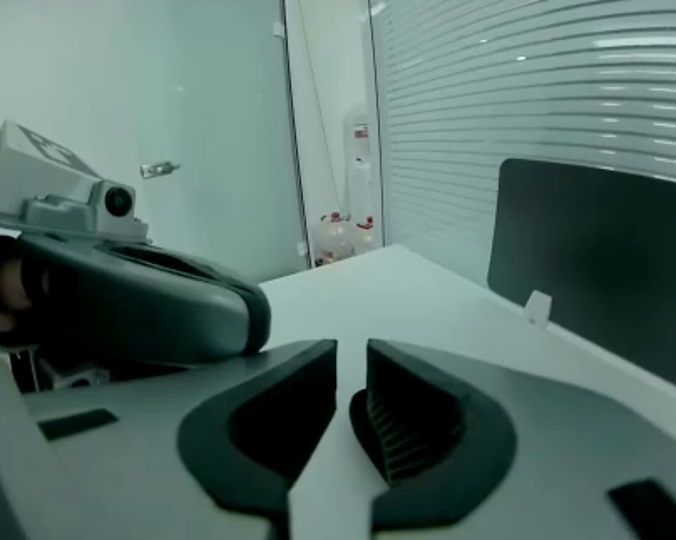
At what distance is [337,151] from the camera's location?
1.59m

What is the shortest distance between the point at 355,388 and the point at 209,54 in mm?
1533

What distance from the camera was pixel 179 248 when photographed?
1291mm

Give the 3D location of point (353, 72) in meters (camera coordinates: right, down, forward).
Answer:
(0.101, -1.319, 1.373)

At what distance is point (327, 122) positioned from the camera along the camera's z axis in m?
1.48

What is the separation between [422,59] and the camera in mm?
381

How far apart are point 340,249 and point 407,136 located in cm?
126.5

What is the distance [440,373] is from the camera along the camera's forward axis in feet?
0.26

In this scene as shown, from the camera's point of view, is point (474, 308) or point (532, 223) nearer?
point (532, 223)

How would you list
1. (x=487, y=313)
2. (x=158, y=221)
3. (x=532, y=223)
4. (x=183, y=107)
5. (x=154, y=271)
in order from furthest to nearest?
1. (x=158, y=221)
2. (x=183, y=107)
3. (x=487, y=313)
4. (x=532, y=223)
5. (x=154, y=271)

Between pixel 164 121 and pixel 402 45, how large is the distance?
121.7 centimetres

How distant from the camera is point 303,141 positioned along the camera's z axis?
1.36 meters

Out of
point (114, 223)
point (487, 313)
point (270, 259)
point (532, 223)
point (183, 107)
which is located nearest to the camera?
point (114, 223)

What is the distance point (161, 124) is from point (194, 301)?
1.46 meters

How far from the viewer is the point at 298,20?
3.413 feet

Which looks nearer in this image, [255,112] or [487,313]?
[487,313]

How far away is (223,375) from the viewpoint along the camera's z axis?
78mm

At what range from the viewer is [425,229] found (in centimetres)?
54.7

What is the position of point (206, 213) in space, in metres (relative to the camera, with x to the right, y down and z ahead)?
(-0.722, -0.291, 1.271)

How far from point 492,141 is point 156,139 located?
1443 millimetres

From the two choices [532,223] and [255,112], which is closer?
[532,223]

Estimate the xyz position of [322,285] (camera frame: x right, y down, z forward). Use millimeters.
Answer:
(-33, 31, 523)

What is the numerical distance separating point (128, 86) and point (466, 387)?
163.6cm
